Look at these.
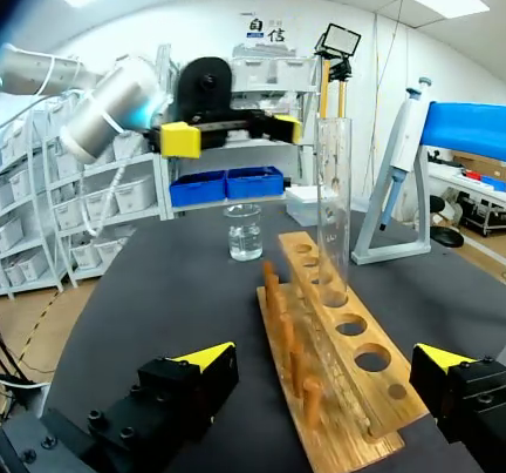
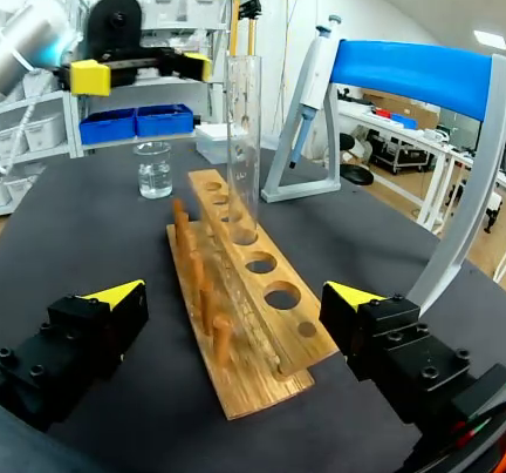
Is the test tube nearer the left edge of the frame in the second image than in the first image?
Yes.
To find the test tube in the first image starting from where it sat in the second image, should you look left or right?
Right.
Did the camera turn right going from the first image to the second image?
Yes.
